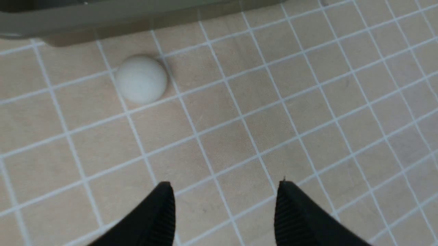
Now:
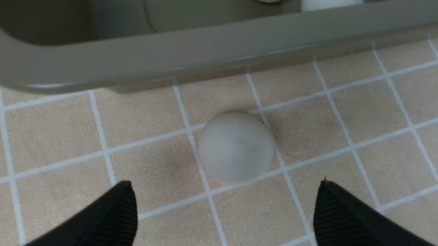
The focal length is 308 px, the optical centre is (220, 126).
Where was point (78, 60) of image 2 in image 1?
[31, 23]
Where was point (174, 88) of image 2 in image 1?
[97, 42]
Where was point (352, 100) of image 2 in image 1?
[226, 48]
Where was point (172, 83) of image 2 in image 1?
[95, 38]
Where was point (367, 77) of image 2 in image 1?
[236, 31]
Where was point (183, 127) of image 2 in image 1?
[106, 69]
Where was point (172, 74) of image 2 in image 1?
[85, 29]
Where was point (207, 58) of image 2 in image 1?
[104, 19]
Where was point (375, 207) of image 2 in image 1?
[239, 116]
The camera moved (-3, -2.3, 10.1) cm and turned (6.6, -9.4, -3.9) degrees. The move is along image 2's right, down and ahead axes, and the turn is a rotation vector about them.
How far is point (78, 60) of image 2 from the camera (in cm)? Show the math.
In image 1: (31, 23)
Lens distortion: small
Without the rotation = (31, 23) rotated by (-6.6, 9.4, 3.9) degrees = (105, 58)
Disparity in x = 105 - 78 = 27 px
Pixels from centre = 105 - 220 = -115 px
Depth = (focal length * move right - pixels from centre * move ahead) / disparity = (308 * (-3) - (-115) * 10.1) / 27 = (-924 - (-1161.5)) / 27 = 237.5 / 27 = 8.8 cm
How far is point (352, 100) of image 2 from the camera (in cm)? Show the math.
In image 1: (226, 48)
Lens distortion: small
Without the rotation = (226, 48) rotated by (-6.6, 9.4, 3.9) degrees = (281, 86)
Disparity in x = 281 - 352 = -71 px
Pixels from centre = 281 - 220 = 61 px
Depth = (focal length * move right - pixels from centre * move ahead) / disparity = (308 * (-3) - 61 * 10.1) / (-71) = (-924 - 616.1) / (-71) = -1540.1 / (-71) = 21.7 cm
